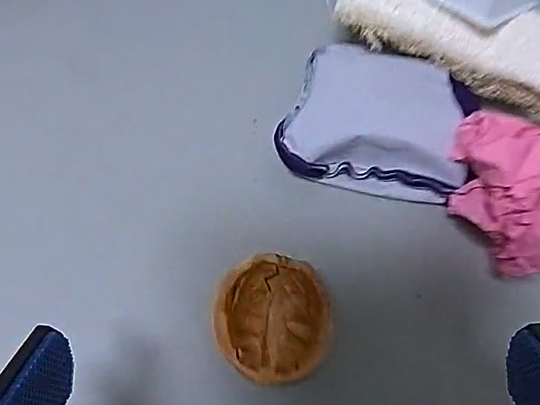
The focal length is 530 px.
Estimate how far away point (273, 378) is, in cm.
14.0
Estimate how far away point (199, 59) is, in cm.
20.0
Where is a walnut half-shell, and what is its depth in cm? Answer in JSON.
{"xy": [273, 318], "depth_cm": 14.7}
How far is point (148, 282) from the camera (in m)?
0.159
